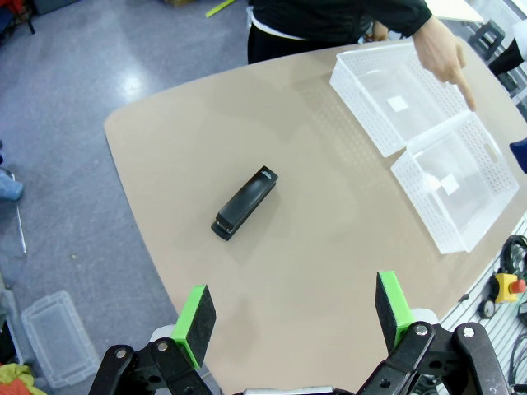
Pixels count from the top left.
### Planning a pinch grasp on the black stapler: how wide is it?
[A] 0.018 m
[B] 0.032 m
B

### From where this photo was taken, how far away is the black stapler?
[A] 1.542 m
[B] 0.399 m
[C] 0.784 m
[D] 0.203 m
B

